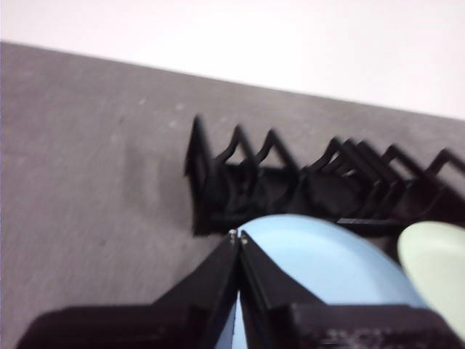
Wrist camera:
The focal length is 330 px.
**For a student exercise: find the displacement, in the gripper frame, from the fingertips to the green plate located at (435, 269).
(A) right: 230 mm, down: 166 mm, forward: 208 mm (B) left: 230 mm, up: 166 mm, forward: 208 mm (C) right: 230 mm, up: 166 mm, forward: 208 mm (D) left: 230 mm, down: 166 mm, forward: 208 mm**
A

**In the wrist camera image, does the gripper need to move up or down to point straight at the blue plate located at (319, 254)?
(A) down (B) up**
A

**Does the blue plate located at (319, 254) appear on the left or right relative to the tool tip?
(A) left (B) right**
B

**gripper pushed 100 mm where it points... still short of the blue plate located at (319, 254)?
(A) Yes (B) No**
A

